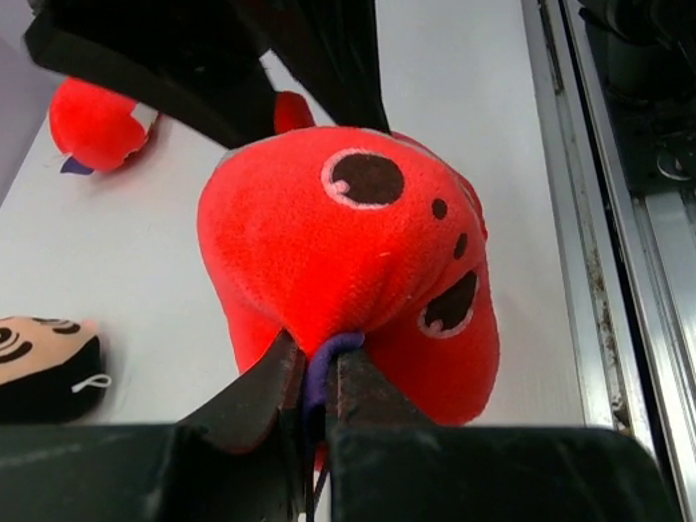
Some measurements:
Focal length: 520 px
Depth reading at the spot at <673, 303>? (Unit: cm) 32.3 cm.
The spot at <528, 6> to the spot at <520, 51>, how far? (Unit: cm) 7.3 cm.
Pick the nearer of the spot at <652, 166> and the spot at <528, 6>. The spot at <652, 166>.
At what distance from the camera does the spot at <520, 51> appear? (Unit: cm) 48.3 cm.
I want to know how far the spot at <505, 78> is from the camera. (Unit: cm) 47.4 cm.
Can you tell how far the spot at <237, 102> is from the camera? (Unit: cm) 20.3 cm.
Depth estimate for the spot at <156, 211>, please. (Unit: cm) 57.1 cm.
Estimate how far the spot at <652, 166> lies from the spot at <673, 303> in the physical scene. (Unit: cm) 10.4 cm.
